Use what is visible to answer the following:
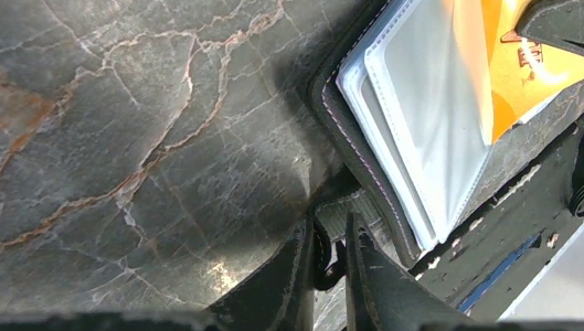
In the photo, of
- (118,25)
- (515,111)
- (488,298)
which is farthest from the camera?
(488,298)

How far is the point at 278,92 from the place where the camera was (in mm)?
125

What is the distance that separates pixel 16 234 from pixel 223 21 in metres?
0.06

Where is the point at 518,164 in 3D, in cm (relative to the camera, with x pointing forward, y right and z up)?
(24.1, 11.9, 0.0)

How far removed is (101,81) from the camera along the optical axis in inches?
3.82

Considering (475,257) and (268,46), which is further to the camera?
(475,257)

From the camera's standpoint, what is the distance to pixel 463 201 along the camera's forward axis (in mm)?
186

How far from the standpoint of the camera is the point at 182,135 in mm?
113

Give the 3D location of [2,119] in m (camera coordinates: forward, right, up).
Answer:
(0.089, -0.051, 0.008)

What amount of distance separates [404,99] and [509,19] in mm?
52

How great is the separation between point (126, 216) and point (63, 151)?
0.02 meters

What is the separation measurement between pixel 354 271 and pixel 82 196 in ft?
0.20

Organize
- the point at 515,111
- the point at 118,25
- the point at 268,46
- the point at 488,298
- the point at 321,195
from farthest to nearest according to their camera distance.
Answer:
the point at 488,298 → the point at 515,111 → the point at 321,195 → the point at 268,46 → the point at 118,25

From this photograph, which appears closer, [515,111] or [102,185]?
[102,185]

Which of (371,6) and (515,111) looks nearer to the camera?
(371,6)

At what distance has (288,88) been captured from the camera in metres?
0.13

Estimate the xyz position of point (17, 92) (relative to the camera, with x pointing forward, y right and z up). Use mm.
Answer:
(89, -49, 13)

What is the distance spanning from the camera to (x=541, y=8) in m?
0.15

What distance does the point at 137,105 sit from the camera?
0.10 meters

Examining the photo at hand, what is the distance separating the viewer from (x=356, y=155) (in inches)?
5.35

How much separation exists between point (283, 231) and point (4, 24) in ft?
0.29

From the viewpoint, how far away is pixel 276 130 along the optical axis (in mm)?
130

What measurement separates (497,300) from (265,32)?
10.16 inches
